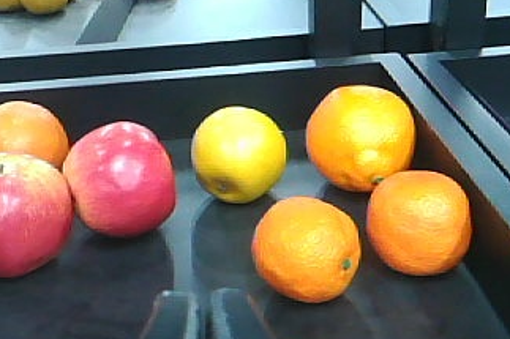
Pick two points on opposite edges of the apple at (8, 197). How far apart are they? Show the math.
Physical size: about 9.6 cm
Opposite edges: (8, 153), (8, 276)
Size in the image = 276 - 153 = 123 px
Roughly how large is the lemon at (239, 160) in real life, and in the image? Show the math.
Physical size: about 8.3 cm
Opposite edges: (239, 106), (239, 202)
Size in the image = 202 - 106 = 96 px
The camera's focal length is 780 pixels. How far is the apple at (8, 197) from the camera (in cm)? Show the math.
Distance = focal length * physical size / size in the image = 780 * 9.6 / 123 = 60.9 cm
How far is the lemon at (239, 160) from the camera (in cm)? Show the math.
Distance = focal length * physical size / size in the image = 780 * 8.3 / 96 = 67.4 cm
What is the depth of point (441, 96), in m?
0.710
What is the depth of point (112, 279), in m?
0.601
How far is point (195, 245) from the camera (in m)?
0.637
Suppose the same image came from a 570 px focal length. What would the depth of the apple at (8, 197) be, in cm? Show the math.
Distance = focal length * physical size / size in the image = 570 * 9.6 / 123 = 44.5 cm
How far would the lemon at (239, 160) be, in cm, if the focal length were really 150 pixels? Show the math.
Distance = focal length * physical size / size in the image = 150 * 8.3 / 96 = 13.0 cm
